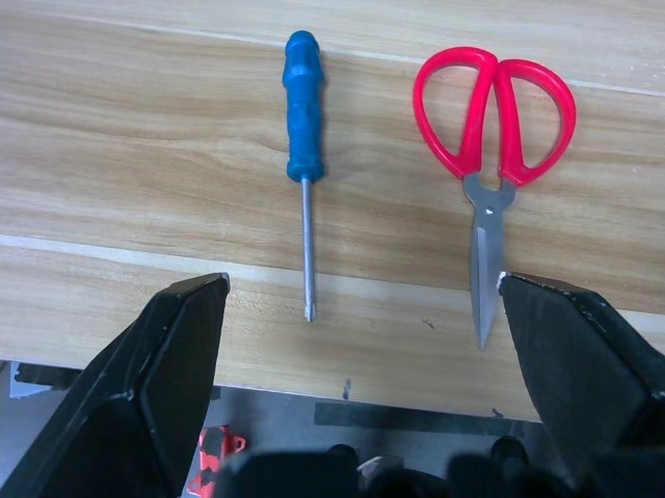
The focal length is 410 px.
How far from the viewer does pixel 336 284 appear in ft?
0.596

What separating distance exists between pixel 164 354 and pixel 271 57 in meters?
0.190

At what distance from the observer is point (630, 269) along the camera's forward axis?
7.36 inches

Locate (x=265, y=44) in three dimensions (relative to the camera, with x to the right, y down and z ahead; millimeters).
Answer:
(-36, -110, 217)

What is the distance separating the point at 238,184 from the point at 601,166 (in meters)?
0.177

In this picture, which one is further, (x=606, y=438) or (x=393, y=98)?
(x=393, y=98)

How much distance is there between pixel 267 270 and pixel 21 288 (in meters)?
0.107

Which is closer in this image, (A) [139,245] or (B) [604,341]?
(B) [604,341]

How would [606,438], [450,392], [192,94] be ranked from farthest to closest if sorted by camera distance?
[192,94] > [450,392] > [606,438]

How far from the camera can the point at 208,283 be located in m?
0.090

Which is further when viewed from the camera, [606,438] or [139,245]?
[139,245]

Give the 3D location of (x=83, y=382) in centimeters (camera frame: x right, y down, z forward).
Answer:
(-3.8, 2.0, 6.3)

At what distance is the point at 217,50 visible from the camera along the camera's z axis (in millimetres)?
215

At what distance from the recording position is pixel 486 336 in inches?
6.86

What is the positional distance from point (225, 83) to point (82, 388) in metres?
0.182

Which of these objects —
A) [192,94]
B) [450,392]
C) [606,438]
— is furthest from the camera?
[192,94]

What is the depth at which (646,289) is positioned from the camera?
18.5 cm

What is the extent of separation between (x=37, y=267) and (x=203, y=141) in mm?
92

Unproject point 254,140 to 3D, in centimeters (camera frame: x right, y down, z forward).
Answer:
(-3.8, -5.4, 19.9)

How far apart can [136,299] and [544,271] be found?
0.598ft

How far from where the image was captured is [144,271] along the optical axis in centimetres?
18.1

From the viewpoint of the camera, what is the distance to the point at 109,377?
6.2 cm

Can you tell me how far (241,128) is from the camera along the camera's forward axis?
0.201 meters
